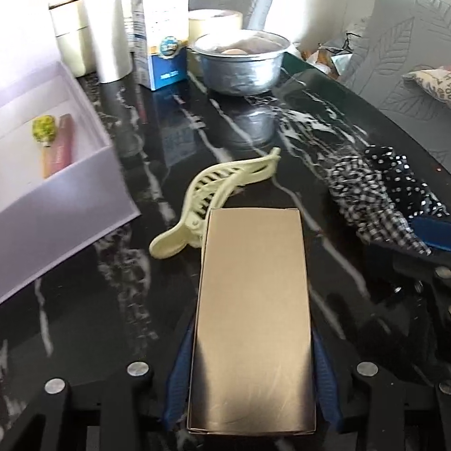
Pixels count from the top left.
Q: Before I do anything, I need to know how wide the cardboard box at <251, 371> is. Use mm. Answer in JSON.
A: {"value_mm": 44}
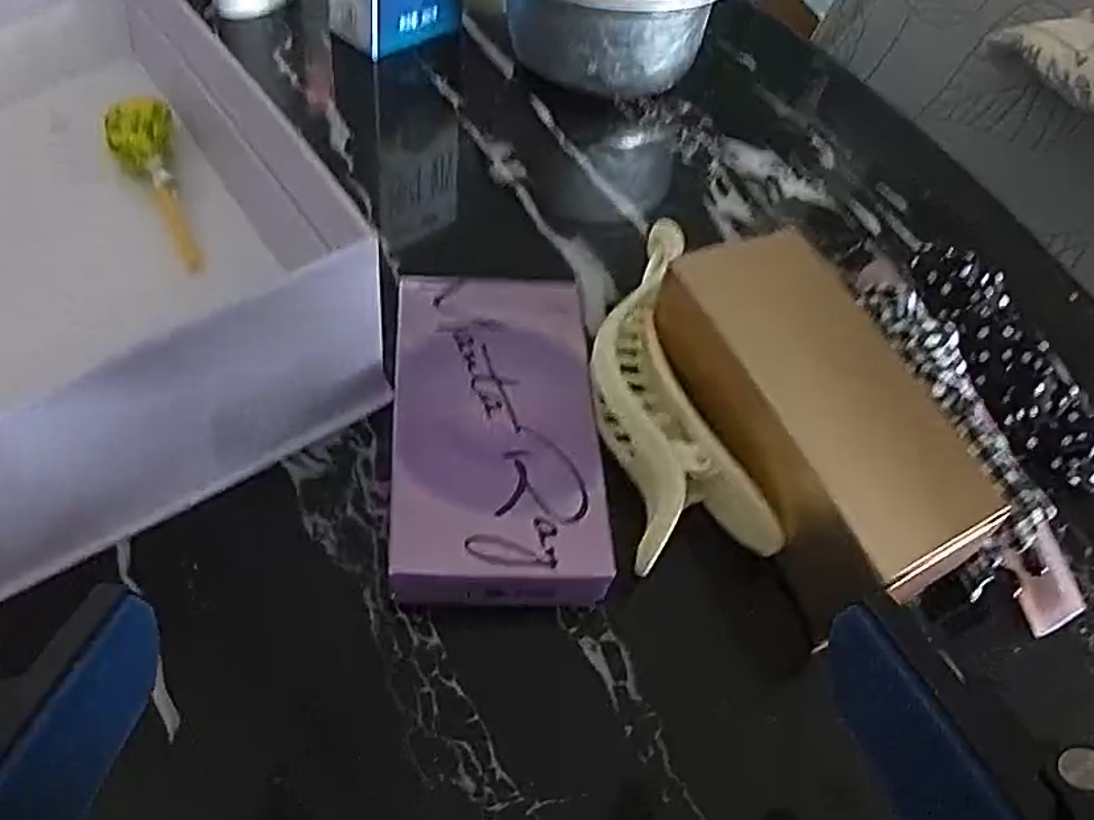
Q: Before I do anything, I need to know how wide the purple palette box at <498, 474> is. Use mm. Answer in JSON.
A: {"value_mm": 49}
